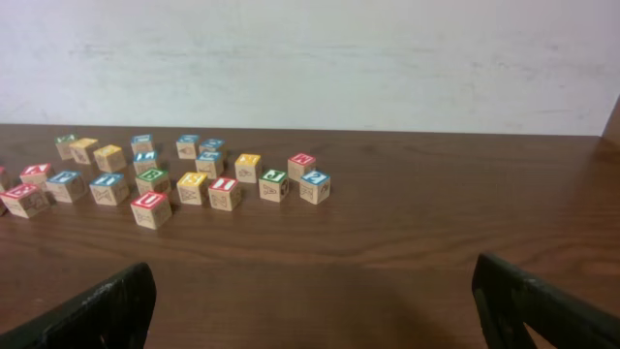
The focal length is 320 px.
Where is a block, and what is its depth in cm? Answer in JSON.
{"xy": [151, 208], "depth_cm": 35.3}
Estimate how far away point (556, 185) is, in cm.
45.1
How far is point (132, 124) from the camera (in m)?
0.63
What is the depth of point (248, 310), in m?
0.28
